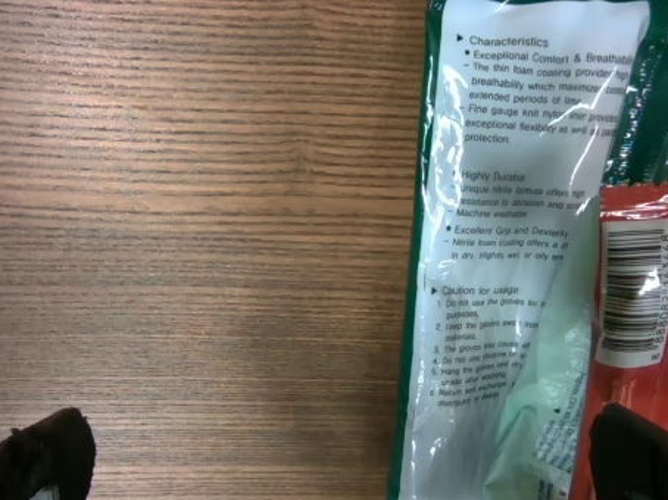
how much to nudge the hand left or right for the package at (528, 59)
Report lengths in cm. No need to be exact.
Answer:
Right 5 centimeters.
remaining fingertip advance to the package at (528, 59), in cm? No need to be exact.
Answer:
6 centimeters.
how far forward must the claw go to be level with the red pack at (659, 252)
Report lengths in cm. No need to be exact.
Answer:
2 centimeters.
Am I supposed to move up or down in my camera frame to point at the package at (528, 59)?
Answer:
Up.
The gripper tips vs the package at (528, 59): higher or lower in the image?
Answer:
Lower.
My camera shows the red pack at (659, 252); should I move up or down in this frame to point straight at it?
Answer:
Up.
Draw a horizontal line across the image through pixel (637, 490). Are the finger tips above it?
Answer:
Yes.
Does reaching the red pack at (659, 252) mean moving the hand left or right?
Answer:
Right.
